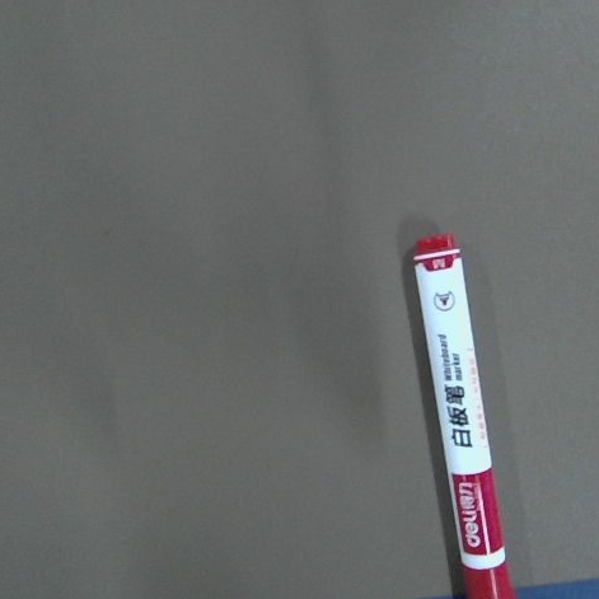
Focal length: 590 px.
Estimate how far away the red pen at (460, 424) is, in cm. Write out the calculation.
Actual size ≈ 1.5 cm
Endpoints: (441, 428), (485, 421)
Size in pixels = √((485 − 441)² + (428 − 421)²) = 45 px
Distance = focal length × actual size / size in pixels = 590 × 1.5 / 45 = 19.7 cm
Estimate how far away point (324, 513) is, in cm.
21.5
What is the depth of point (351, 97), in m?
0.207
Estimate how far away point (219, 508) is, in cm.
21.5
